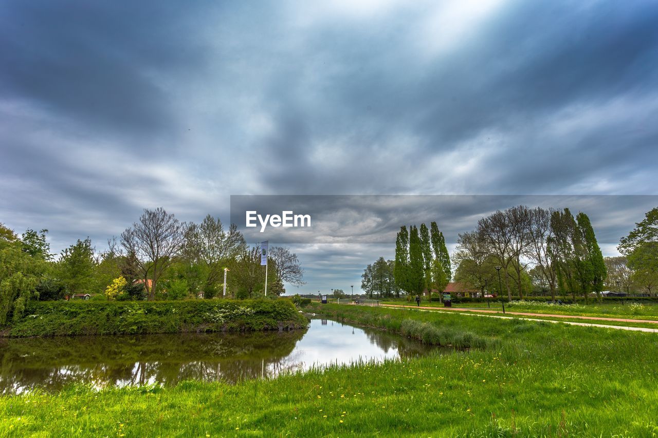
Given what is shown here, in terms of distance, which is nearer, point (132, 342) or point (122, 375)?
point (122, 375)

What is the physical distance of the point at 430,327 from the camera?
62.1 feet

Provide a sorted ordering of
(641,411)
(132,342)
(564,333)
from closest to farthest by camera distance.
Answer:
(641,411)
(564,333)
(132,342)

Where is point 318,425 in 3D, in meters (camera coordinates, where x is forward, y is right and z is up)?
(4.27, -0.15, -2.96)

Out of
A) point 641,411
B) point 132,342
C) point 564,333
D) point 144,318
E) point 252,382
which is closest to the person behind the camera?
point 641,411

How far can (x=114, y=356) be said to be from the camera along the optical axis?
1426 centimetres

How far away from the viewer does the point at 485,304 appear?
40.6m

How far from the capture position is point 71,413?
198 inches

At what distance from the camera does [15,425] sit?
4207 millimetres

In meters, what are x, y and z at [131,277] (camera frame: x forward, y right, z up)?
(28.53, -18.97, -5.57)

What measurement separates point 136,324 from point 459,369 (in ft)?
77.7

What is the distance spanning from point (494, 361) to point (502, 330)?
358 inches

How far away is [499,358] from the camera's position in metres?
8.58

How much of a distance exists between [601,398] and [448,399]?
2.31 m

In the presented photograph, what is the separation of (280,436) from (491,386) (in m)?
4.37

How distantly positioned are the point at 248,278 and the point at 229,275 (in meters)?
2.77

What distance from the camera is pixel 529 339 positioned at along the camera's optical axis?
43.5ft

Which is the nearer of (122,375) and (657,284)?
(122,375)

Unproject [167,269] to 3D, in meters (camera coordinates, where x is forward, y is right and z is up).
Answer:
(32.31, -17.51, -5.53)

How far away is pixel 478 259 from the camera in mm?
43969

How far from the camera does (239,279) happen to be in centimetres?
3619

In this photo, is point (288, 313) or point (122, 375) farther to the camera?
point (288, 313)

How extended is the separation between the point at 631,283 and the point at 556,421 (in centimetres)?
8320
